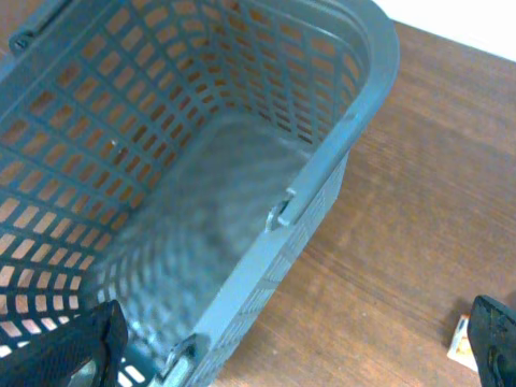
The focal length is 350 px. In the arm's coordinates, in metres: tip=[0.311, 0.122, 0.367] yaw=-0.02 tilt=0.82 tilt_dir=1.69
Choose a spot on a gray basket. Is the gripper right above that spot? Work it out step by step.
Gray basket: pixel (159, 130)
Where the gripper would land: (340, 322)
Gap right in the picture ≈ -0.230 m
Gap up in the picture ≈ 0.236 m
Picture right, in the arm's axes = (cos(yaw), sin(yaw)) = (cos(-0.02), sin(-0.02)) = (1.000, -0.020)
Picture up, in the arm's axes = (-sin(yaw), cos(yaw)) = (0.020, 1.000)
Move = gap right × picture right + gap up × picture up = -0.230 × (1.000, -0.020) + 0.236 × (0.020, 1.000) = (-0.225, 0.241) m
New position = tip + move = (0.311, 0.122) + (-0.225, 0.241) = (0.086, 0.363) m
Length of the move = √((-0.225)² + 0.241²) = 0.330 m
Lined up (within 0.02 m)? 0.330 ≥ 0.02, so no
